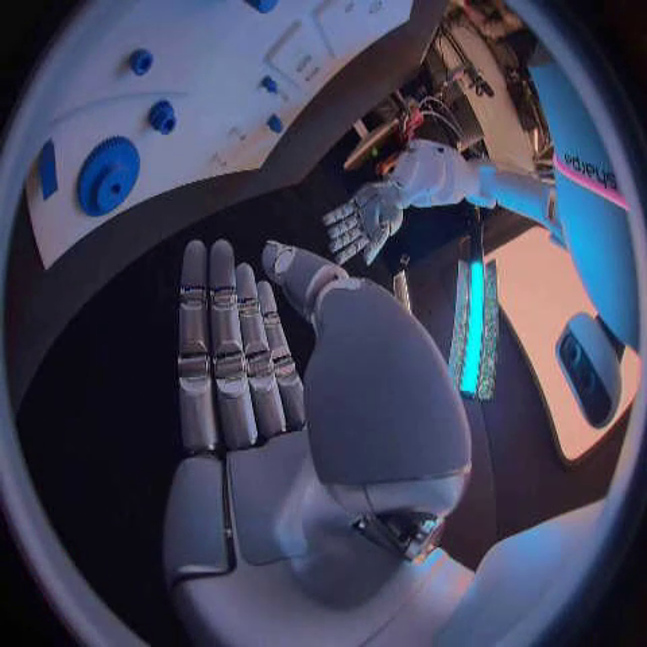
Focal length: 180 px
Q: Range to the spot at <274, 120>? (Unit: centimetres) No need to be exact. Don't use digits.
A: Twenty-two centimetres
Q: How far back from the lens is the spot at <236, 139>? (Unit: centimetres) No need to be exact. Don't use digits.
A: Nineteen centimetres
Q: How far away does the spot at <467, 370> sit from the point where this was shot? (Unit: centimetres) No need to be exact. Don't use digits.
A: Forty centimetres
